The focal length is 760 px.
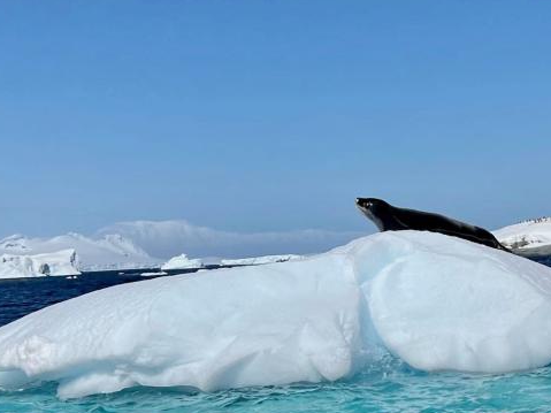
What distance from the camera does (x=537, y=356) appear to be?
12087 mm

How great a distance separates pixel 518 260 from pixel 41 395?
28.4 feet

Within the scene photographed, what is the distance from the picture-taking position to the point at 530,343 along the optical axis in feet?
39.1

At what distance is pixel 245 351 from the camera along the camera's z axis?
1103cm

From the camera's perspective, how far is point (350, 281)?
12.2 metres

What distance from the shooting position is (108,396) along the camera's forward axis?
11.3 m

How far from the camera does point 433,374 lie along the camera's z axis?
469 inches

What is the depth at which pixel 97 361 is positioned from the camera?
11.2 metres

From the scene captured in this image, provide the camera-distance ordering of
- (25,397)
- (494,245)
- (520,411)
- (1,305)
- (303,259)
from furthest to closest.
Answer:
(1,305) → (494,245) → (303,259) → (25,397) → (520,411)

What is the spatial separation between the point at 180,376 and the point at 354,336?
8.74 ft

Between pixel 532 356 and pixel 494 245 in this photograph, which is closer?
pixel 532 356

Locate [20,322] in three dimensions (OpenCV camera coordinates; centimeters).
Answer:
(-445, 204, 1289)

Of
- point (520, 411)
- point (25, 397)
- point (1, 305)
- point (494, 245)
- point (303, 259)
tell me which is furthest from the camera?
point (1, 305)

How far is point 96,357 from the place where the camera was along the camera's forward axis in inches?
435

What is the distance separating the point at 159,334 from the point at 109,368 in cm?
102

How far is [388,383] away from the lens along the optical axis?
11414 mm

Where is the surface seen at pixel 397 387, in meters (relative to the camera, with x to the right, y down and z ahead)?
(1.70, 2.56, 11.16)

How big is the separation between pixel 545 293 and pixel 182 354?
5651 millimetres

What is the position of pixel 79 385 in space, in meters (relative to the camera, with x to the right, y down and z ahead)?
(-2.99, 2.74, 11.41)

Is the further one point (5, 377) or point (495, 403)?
point (5, 377)

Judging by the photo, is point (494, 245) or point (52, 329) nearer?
point (52, 329)

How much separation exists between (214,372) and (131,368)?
1.30 m

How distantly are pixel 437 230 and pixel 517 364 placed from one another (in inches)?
369
